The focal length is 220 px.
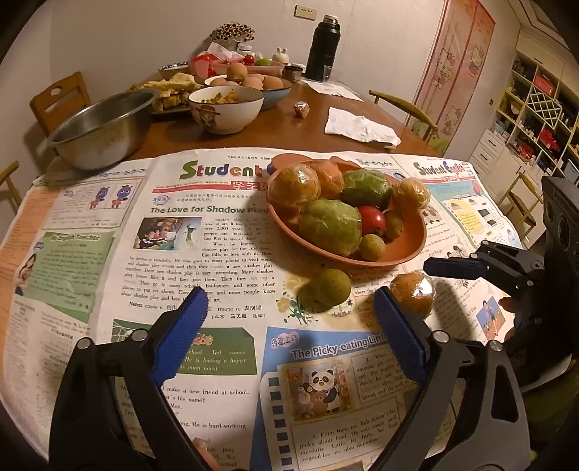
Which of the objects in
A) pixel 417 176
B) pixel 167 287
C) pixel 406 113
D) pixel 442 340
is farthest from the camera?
pixel 406 113

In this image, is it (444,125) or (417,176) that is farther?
(444,125)

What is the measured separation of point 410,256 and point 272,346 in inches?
5.03

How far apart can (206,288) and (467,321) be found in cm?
24.2

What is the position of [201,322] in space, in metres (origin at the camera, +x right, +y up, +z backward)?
(-0.045, -0.046, -0.101)

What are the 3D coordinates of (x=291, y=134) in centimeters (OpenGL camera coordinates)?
(0.4, 15.3, -33.2)

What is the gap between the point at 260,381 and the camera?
11.3 cm

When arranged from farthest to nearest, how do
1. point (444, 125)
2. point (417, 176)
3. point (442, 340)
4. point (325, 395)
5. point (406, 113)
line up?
point (444, 125)
point (406, 113)
point (417, 176)
point (325, 395)
point (442, 340)

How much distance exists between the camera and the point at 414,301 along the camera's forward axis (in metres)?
0.129

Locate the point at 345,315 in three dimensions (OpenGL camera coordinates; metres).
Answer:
(0.041, -0.061, -0.151)

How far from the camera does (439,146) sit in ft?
6.029

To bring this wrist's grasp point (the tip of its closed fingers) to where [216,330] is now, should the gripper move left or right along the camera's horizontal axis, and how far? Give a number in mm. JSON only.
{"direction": "left", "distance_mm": 47}

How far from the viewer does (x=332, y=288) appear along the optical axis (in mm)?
140

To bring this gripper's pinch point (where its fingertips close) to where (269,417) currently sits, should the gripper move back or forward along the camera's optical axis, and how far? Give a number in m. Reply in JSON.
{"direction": "back", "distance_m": 0.032}

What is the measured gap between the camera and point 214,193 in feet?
0.687

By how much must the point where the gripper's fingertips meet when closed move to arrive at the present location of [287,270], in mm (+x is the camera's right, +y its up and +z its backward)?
(-1, 5, -38)

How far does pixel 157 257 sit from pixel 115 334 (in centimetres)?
7.2

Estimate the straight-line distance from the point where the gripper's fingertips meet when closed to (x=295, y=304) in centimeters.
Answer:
2.8

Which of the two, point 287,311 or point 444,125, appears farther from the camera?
point 444,125

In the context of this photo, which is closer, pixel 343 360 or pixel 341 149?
pixel 343 360

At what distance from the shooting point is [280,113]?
394mm

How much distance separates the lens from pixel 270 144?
0.300 meters

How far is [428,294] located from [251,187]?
0.189 meters

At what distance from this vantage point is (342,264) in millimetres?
180

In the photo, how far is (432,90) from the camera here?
128.0 cm

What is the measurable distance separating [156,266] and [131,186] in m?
0.122

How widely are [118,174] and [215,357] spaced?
24.4 cm
